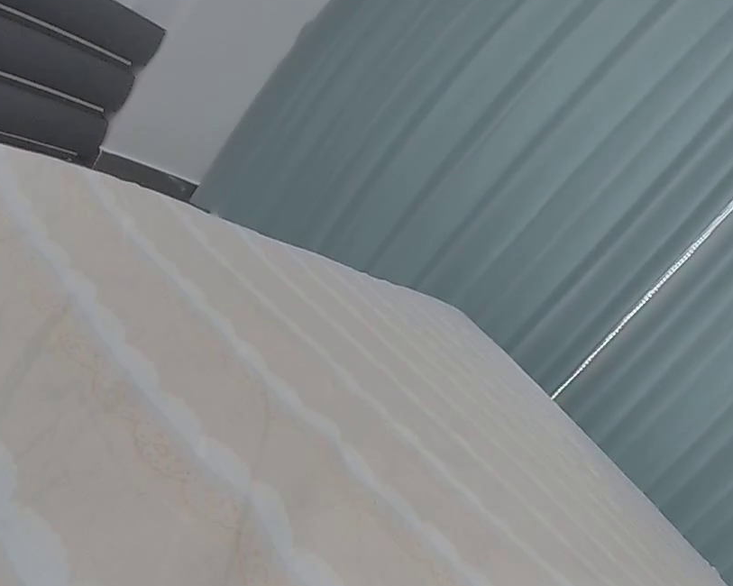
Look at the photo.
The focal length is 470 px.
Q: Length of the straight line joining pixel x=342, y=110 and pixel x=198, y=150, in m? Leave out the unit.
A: 0.70
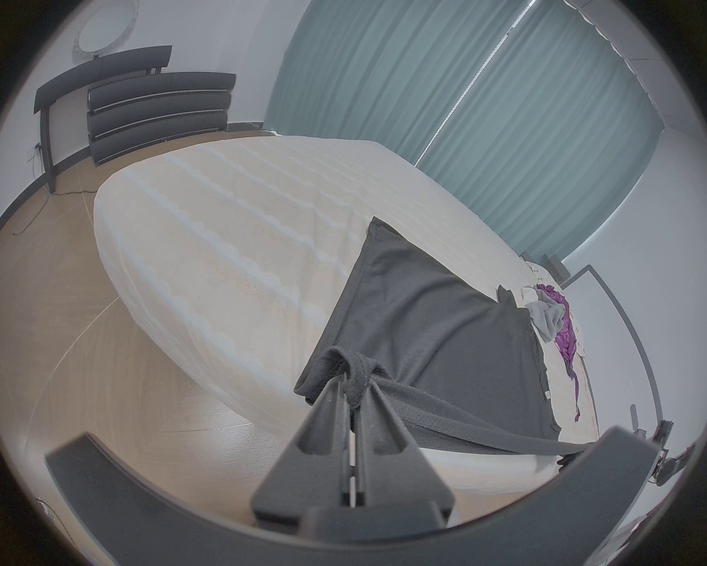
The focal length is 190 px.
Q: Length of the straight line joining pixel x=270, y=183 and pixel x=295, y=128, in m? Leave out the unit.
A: 1.92
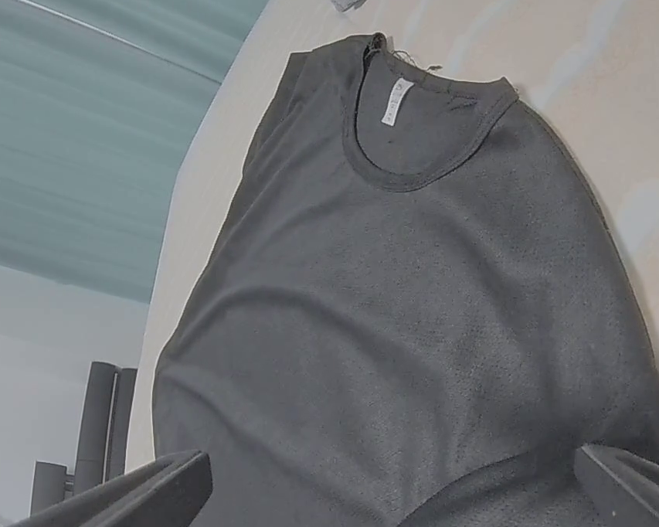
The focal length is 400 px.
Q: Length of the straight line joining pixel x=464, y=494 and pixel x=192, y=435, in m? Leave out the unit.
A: 0.36
